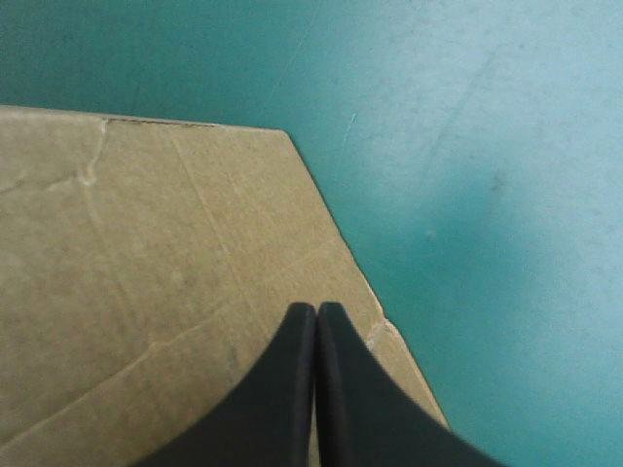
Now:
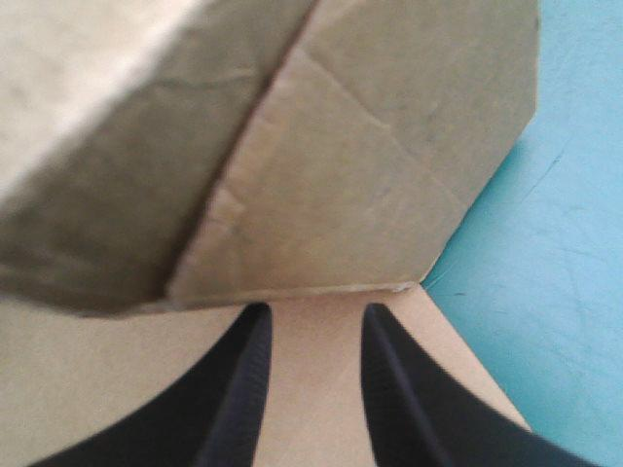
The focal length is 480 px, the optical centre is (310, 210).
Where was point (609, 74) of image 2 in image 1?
[388, 149]
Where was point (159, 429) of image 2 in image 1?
on the gripper
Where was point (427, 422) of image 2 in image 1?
on the gripper
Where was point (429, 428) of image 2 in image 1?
on the gripper
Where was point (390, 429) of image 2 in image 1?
on the gripper
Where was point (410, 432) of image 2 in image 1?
on the gripper
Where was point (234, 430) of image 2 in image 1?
on the gripper
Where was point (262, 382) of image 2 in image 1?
on the gripper
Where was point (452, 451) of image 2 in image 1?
on the gripper
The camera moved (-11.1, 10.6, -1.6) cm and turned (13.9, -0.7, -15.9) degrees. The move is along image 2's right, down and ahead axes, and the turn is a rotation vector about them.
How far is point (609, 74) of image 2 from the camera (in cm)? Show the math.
Match in image 1: (388, 149)
Lens distortion: small
Without the rotation = (388, 149) rotated by (-13.9, 0.7, 15.9) degrees = (392, 289)
Parallax in x = 392 - 609 = -217 px
Pixels from centre = 392 - 310 = 82 px
Depth = (focal length * move right - pixels from centre * move ahead) / parallax = (480 * (-11.1) - 82 * (-1.6)) / (-217) = (-5328 - (-131.2)) / (-217) = -5196.8 / (-217) = 23.9 cm
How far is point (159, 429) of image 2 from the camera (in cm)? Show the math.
Match in image 1: it moves with the camera, so can't triangulate
Estimated depth ~ 6.7 cm
